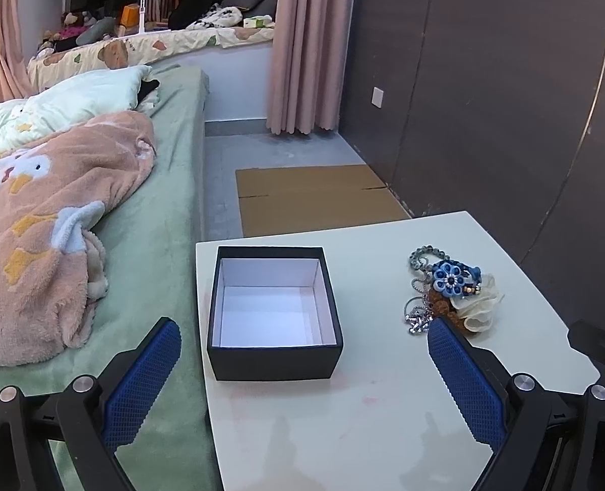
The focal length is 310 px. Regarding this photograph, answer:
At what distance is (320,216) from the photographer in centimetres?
121.8

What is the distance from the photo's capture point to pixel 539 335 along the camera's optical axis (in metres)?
0.301

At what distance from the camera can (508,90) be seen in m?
0.660

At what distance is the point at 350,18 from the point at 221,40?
2.442 ft

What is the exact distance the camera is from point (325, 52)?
1477 mm

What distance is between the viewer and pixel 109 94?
0.647 metres

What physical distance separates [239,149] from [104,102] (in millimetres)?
1025

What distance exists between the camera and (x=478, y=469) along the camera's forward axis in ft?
0.629

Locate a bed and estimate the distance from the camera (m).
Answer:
(51, 237), 0.272 m

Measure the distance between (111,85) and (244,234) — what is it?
0.686 m

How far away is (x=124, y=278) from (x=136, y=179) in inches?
9.06

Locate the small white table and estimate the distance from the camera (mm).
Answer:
(353,438), 225 mm

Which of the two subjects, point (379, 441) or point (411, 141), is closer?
point (379, 441)

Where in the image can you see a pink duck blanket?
[15,237]

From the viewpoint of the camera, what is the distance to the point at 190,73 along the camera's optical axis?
3.972 ft

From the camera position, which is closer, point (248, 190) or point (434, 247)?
point (434, 247)

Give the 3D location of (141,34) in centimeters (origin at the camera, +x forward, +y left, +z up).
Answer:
(124.2, 89.1, 114.6)

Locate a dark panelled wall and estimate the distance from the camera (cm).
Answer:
[530, 86], 58.4 cm

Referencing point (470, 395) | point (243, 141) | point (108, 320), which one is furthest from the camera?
point (243, 141)

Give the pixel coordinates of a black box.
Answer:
(275, 312)

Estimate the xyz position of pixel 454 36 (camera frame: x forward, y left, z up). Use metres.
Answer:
(0.795, -0.527, 0.714)

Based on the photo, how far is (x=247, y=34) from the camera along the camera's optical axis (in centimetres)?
139.3
